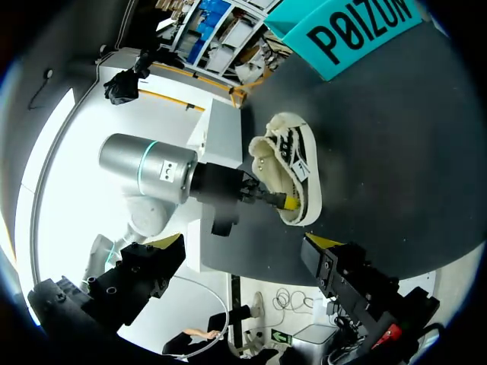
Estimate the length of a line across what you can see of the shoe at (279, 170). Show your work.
True span ≈ 12.6 cm
Edges: (254, 173), (317, 166)
Span in pixels = √((317 − 254)² + (173 − 166)²) = 63 px
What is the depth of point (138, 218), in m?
0.242
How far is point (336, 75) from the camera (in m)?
0.269
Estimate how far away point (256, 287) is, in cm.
137.3
